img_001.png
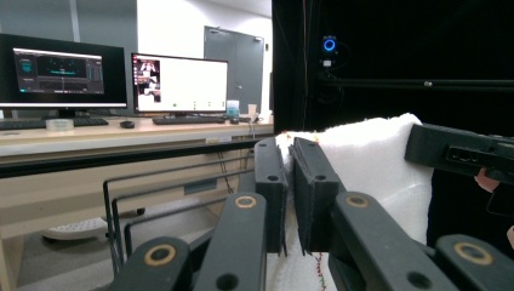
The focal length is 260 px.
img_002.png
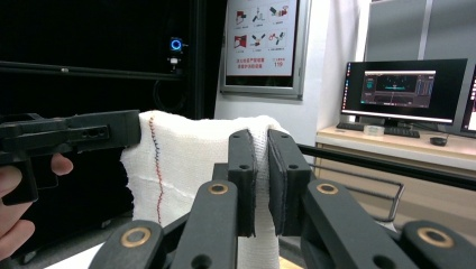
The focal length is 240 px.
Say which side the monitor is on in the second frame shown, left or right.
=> right
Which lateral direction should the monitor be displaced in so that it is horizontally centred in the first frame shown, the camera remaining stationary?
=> right
